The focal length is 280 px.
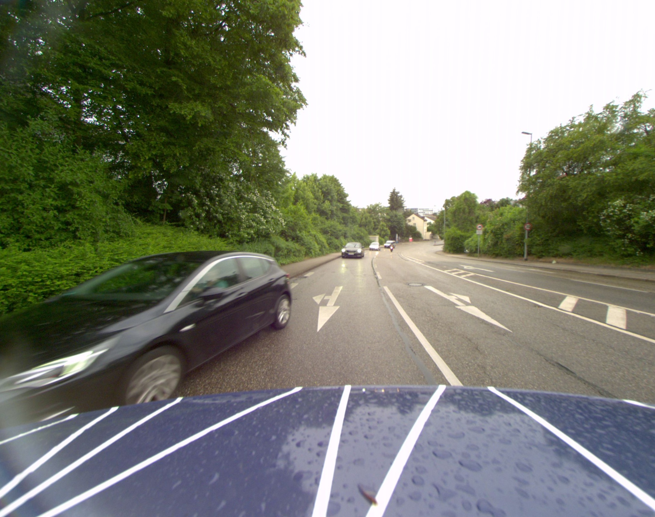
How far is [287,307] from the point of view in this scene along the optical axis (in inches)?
213

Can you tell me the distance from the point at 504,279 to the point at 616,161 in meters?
9.24

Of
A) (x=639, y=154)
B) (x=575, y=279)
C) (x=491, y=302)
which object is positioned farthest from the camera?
(x=639, y=154)

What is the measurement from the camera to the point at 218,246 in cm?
1135

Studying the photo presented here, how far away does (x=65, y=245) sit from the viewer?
6.22 m

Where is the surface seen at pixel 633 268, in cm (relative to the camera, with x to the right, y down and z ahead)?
(1561, 54, 1308)

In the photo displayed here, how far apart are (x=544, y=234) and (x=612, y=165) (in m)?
7.53

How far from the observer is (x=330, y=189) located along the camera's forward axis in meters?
50.1

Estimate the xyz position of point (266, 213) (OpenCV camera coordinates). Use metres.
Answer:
(-3.06, -2.29, 14.37)

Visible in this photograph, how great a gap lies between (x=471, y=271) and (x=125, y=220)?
1536 centimetres

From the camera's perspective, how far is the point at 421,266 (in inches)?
714

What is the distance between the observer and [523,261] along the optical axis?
72.5 ft

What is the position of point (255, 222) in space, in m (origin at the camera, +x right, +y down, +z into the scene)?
(-3.67, -1.89, 14.64)

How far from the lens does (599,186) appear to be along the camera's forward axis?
14.0 m

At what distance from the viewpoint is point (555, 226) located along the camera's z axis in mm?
19072

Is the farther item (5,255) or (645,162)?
(645,162)

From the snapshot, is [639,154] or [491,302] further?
[639,154]

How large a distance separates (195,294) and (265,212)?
1189 cm

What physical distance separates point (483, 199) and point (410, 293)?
55.2 meters

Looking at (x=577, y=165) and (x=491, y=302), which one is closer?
(x=491, y=302)

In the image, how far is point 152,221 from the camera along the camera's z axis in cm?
1142

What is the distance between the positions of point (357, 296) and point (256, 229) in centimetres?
697

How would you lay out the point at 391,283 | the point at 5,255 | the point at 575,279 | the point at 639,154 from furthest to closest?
1. the point at 639,154
2. the point at 575,279
3. the point at 391,283
4. the point at 5,255
